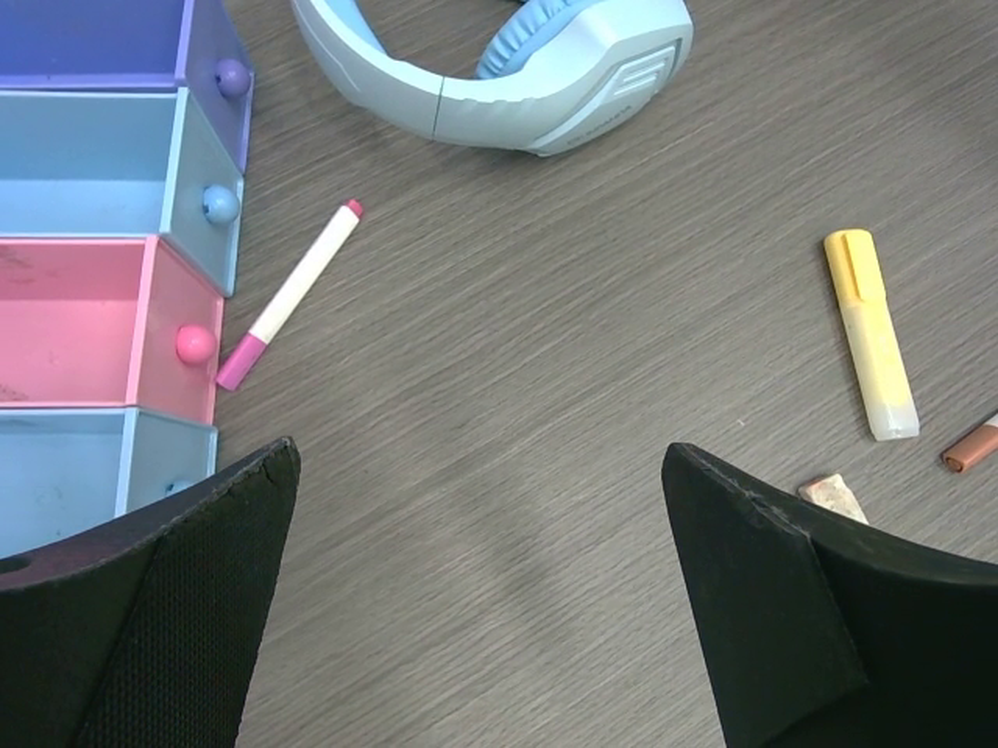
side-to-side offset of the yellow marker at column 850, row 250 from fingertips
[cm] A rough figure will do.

right by 20 centimeters

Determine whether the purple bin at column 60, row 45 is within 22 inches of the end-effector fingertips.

yes

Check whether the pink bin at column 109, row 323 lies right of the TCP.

no

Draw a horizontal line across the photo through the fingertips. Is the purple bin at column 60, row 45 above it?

yes

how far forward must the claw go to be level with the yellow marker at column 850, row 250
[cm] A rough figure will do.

approximately 18 centimeters

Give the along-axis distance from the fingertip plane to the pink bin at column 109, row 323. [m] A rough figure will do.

approximately 0.15 meters

